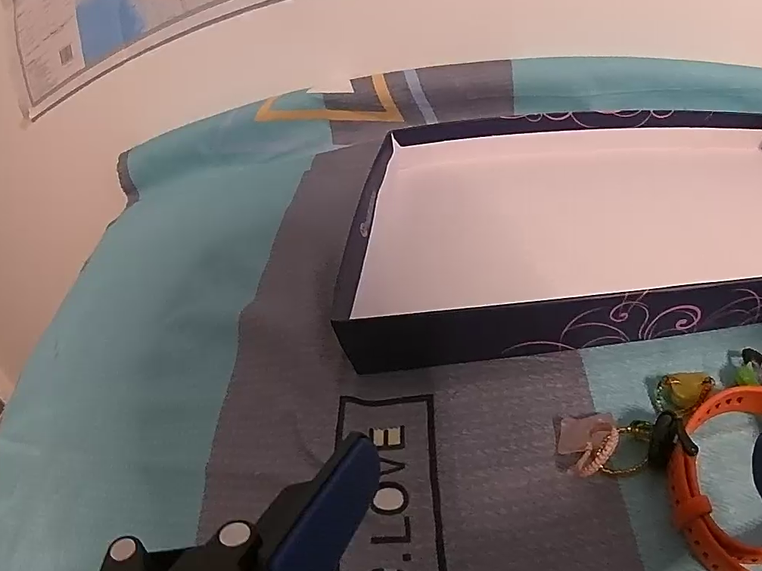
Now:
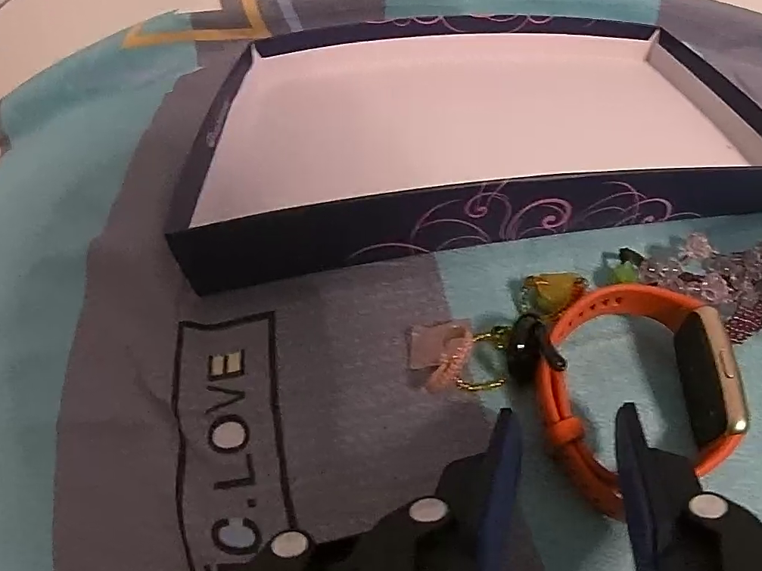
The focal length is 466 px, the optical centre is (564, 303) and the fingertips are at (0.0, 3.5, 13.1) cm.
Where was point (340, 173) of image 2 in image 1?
[491, 271]
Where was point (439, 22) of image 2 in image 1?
[569, 118]
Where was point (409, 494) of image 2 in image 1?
[551, 561]
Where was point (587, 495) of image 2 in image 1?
[707, 563]
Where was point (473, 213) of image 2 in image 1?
[616, 318]
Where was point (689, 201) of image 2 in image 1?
out of view
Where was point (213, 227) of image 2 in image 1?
[379, 319]
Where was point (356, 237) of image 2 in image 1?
[511, 336]
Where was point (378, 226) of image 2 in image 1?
[532, 328]
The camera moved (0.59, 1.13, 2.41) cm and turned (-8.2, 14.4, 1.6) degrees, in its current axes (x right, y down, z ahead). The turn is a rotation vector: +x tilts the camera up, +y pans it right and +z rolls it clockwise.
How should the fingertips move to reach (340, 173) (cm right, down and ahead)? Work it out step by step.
In image 1: (491, 271)
Lens distortion: too large to triangulate
Estimated depth: about 18.5 cm
Right of the camera: about -10.0 cm
Down from the camera: about -5.8 cm
Offset = (right, down, depth) - fingertips = (-10.0, -5.8, 18.5) - (0.0, 3.5, 13.1) = (-10.0, -9.3, 5.4) cm
Between the fingers? no
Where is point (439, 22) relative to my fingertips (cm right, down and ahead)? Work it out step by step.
In image 1: (569, 118)
Lens distortion: too large to triangulate
Estimated depth: about 25.5 cm
Right of the camera: about -8.1 cm
Down from the camera: about -18.3 cm
Offset = (right, down, depth) - fingertips = (-8.1, -18.3, 25.5) - (0.0, 3.5, 13.1) = (-8.1, -21.8, 12.4) cm
Between the fingers? no
